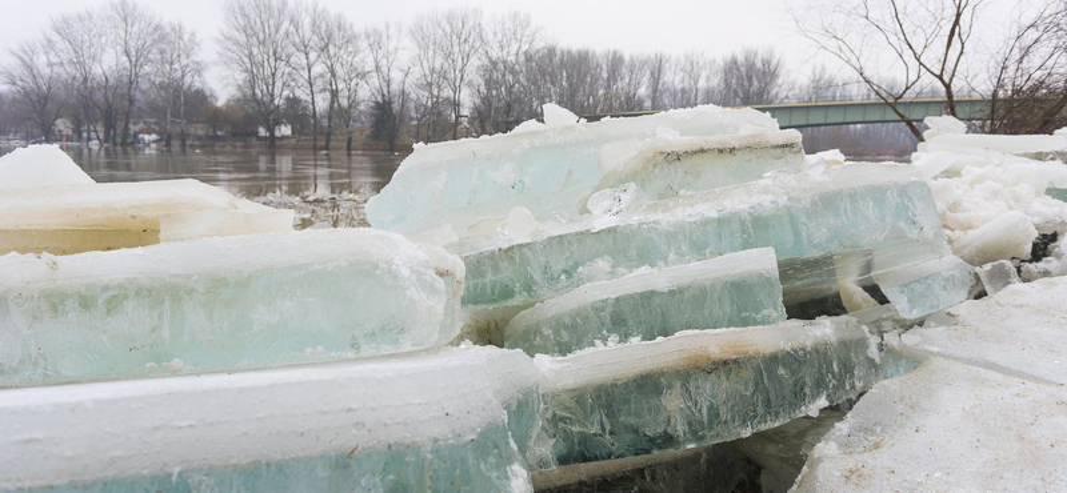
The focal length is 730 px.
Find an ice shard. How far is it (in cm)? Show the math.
Position in the image: (740, 220)
Endpoints: (448, 248), (936, 224)
Size in pixels = sqrt((936 - 448)**2 + (248 - 224)**2) = 489 px
Physical size ~ 150.0 cm
Distance from the camera = focal length * physical size / size in pixels = 730 * 150.0 / 489 = 223.9 cm
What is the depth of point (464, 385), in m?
1.781
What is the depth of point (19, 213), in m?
2.147
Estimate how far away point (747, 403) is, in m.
2.009
